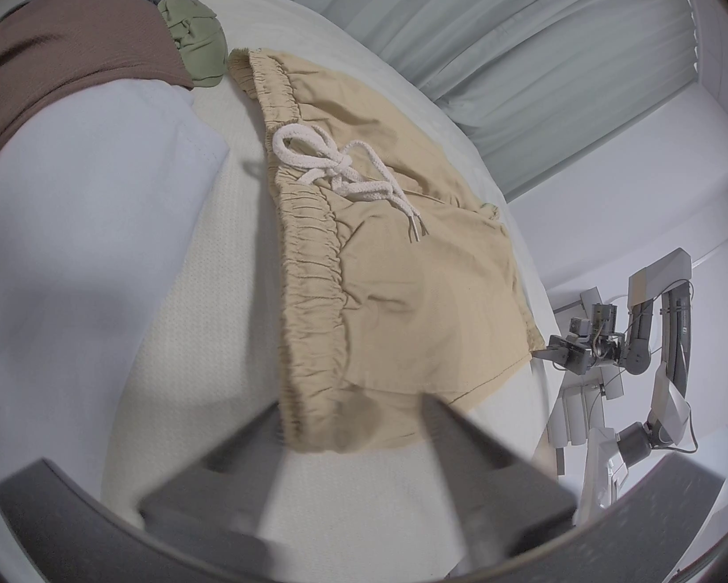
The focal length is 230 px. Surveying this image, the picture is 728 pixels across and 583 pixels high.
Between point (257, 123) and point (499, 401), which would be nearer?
point (257, 123)

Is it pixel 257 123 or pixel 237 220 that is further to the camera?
pixel 257 123

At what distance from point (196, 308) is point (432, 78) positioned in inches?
56.06

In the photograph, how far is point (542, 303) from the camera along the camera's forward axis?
2.206ft

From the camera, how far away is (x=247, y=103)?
5.55 inches

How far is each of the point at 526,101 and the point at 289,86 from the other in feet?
5.438

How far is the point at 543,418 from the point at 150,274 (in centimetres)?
58.6

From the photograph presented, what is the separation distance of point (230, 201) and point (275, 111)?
0.273ft

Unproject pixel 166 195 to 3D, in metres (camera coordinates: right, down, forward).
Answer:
(-0.085, -0.041, 0.073)

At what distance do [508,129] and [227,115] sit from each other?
1.772 m

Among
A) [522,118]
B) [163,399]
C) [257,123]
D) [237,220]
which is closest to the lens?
[163,399]

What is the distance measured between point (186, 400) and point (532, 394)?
477 millimetres

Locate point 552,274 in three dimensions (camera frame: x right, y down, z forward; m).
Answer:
(1.796, -0.145, 1.818)

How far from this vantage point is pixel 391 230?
0.557 ft

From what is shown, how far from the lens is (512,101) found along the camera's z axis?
3.146ft

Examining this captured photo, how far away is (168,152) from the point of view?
2.86 inches

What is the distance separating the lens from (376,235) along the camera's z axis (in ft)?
0.515

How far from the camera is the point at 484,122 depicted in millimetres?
1125

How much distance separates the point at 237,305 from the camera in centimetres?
9.8

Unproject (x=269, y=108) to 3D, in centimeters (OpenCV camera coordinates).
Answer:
(-6.8, -13.3, 12.9)

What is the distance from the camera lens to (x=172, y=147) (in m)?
0.074

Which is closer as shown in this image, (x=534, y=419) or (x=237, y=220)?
(x=237, y=220)

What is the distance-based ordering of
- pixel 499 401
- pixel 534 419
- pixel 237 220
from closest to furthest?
pixel 237 220 → pixel 499 401 → pixel 534 419
